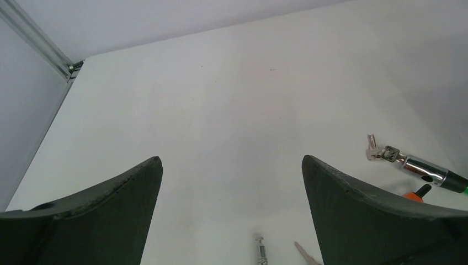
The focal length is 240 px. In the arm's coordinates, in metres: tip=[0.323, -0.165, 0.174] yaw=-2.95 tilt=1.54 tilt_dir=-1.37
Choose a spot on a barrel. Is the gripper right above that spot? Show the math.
Barrel: at (425, 170)
Going straight down, the gripper lands at: (259, 231)
Gap right in the image ≈ 0.197 m
Gap up in the image ≈ 0.053 m
Image right, in the arm's axes = (cos(yaw), sin(yaw)) = (cos(-2.95), sin(-2.95)) = (-0.982, -0.190)
Image up, in the arm's axes = (-sin(yaw), cos(yaw)) = (0.190, -0.982)
Move = gap right · image right + gap up · image up = 0.197 · (-0.982, -0.190) + 0.053 · (0.190, -0.982) = (-0.183, -0.089) m
Target = tip + move = (0.323, -0.165) + (-0.183, -0.089) = (0.140, -0.254) m
Length of the move = √((-0.183)² + (-0.089)²) = 0.203 m
Lined up (within 0.02 m)? 0.203 ≥ 0.02, so no
